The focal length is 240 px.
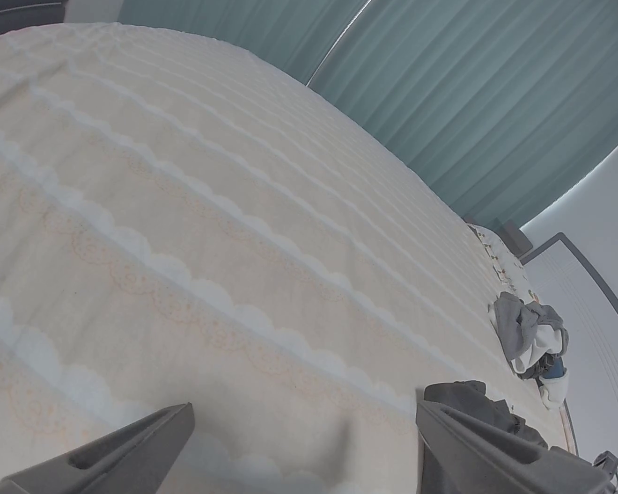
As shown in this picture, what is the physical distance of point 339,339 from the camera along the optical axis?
0.165m

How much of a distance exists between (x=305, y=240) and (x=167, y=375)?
0.156m

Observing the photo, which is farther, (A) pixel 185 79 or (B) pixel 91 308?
(A) pixel 185 79

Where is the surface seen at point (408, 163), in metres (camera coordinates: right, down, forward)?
(0.621, -0.545, 1.479)

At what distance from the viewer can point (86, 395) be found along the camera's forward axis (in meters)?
0.063

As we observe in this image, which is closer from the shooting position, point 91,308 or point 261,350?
point 91,308

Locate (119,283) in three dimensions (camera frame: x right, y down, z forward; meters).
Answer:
(-0.097, 0.015, 0.103)

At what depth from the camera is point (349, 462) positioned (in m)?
0.105

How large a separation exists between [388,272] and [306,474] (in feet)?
0.724

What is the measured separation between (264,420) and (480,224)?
1945 mm

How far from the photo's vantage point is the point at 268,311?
0.147 m

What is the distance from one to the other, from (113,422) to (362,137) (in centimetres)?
96.2

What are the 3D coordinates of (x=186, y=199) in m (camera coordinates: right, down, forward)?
(-0.089, -0.037, 0.168)

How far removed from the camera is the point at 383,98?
1314 millimetres

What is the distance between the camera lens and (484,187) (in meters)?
1.420

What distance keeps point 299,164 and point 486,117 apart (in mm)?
1530

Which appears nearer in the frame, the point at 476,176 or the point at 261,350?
the point at 261,350

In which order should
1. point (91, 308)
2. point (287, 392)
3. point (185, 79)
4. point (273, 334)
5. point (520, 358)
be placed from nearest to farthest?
1. point (91, 308)
2. point (287, 392)
3. point (273, 334)
4. point (185, 79)
5. point (520, 358)

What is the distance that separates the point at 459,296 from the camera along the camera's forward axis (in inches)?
15.49

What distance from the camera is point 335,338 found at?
6.45 inches

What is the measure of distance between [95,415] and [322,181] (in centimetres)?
32.8

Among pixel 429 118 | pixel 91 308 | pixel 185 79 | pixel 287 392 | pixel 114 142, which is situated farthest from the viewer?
pixel 429 118

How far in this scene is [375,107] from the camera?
1353 mm
